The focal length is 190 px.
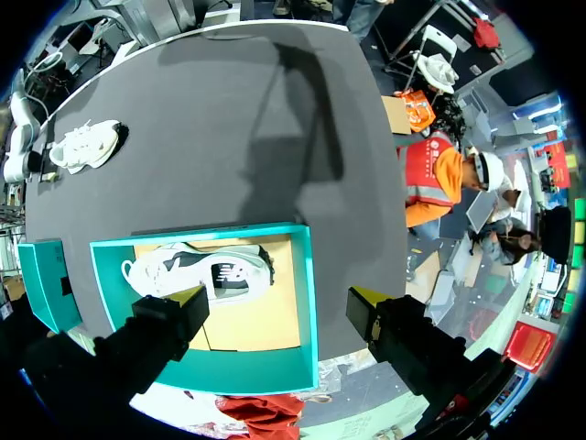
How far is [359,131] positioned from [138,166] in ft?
1.701

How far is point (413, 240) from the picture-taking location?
1247 mm

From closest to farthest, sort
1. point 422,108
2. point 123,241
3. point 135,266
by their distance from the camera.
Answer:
point 123,241, point 135,266, point 422,108

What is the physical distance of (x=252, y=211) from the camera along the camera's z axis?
0.370 meters

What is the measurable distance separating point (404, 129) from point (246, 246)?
4.817ft

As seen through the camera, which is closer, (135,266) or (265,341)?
(135,266)

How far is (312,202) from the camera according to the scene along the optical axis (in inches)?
15.08

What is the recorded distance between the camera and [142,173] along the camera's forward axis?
0.341 metres

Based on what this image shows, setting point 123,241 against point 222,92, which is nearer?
point 123,241

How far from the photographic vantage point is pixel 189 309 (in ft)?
0.268

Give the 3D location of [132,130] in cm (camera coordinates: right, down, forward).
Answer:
(-38.9, -22.3, 33.3)

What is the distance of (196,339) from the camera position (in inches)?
13.76

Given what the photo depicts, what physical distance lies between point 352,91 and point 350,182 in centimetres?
24.9

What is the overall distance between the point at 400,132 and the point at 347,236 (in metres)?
1.271

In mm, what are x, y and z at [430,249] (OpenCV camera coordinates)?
(1201, 253, 1275)

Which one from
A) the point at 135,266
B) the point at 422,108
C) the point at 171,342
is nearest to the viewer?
the point at 171,342

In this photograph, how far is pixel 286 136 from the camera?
0.376 m

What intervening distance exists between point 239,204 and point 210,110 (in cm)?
22.7

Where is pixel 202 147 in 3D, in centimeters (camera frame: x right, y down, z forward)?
(-17.4, -15.0, 35.7)

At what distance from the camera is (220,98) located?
1.174ft

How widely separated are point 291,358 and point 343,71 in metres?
0.709

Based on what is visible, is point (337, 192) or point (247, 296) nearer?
point (247, 296)

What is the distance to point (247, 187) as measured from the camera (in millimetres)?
369
